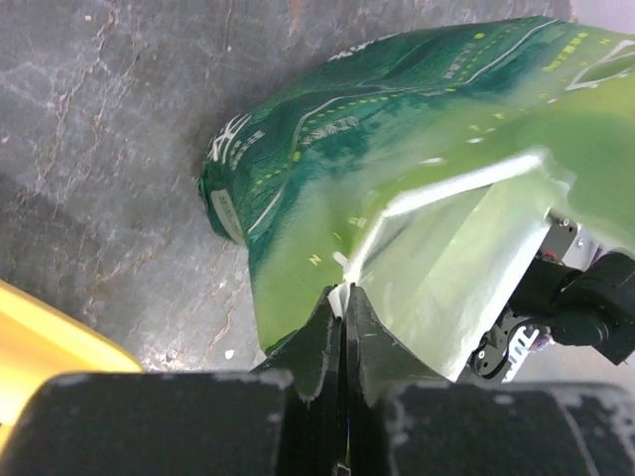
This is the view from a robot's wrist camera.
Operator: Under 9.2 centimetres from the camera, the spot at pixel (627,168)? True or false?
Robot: False.
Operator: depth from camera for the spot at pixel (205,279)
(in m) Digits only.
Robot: 0.313
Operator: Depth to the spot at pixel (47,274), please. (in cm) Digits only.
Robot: 27.2
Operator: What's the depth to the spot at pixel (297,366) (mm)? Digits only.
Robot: 81
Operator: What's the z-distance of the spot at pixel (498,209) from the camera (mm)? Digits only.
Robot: 155
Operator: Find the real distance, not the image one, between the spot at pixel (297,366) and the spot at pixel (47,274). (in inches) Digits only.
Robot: 9.8
